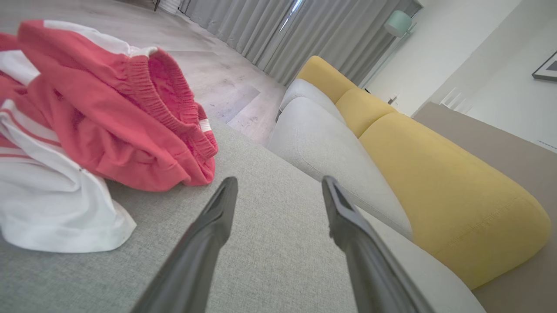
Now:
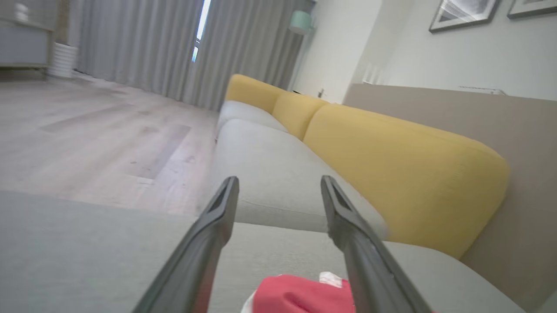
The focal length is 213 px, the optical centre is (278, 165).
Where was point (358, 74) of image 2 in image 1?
[439, 94]
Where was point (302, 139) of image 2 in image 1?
[358, 136]
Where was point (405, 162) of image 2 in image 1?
[453, 188]
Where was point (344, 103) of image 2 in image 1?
[413, 117]
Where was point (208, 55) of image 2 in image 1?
[295, 29]
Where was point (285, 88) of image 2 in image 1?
[357, 83]
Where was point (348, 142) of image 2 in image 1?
[404, 153]
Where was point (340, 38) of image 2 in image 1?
[434, 52]
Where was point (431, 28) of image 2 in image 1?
[534, 74]
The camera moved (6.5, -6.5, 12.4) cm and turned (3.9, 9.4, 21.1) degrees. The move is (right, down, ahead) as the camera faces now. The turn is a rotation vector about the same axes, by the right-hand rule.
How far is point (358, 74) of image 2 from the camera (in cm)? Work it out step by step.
Match in image 1: (439, 94)
Lens distortion: small
Without the rotation = (439, 94) rotated by (-3.9, -9.4, -21.1) degrees = (359, 74)
Shift in x = 359 - 358 = 1 px, too small to triangulate
Depth ≈ 178.3 cm
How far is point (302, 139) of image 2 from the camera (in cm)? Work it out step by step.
Match in image 1: (358, 136)
Lens distortion: small
Without the rotation = (358, 136) rotated by (-3.9, -9.4, -21.1) degrees = (308, 132)
Shift in y = 132 - 139 = -7 px, too small to triangulate
Depth ≈ 171.2 cm
